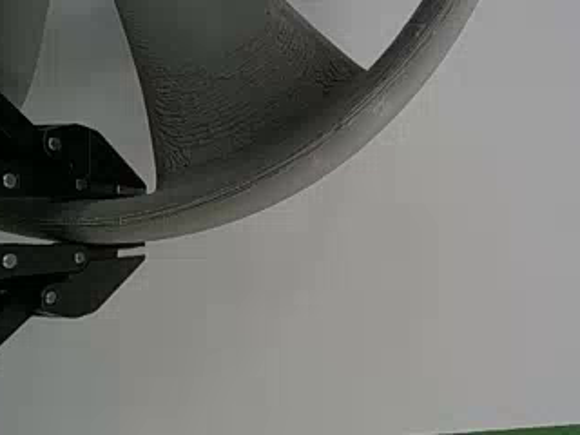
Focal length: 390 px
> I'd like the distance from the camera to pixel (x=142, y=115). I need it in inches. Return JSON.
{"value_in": 10.1}
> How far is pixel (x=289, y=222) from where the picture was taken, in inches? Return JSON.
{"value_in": 9.9}
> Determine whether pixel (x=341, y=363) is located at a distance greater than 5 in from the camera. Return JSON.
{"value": true}
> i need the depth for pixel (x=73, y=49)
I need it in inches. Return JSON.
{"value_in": 10.2}
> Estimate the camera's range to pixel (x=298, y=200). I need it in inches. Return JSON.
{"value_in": 9.8}
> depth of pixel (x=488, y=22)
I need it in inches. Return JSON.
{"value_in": 9.2}
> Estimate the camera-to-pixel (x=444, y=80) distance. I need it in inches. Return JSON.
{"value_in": 9.4}
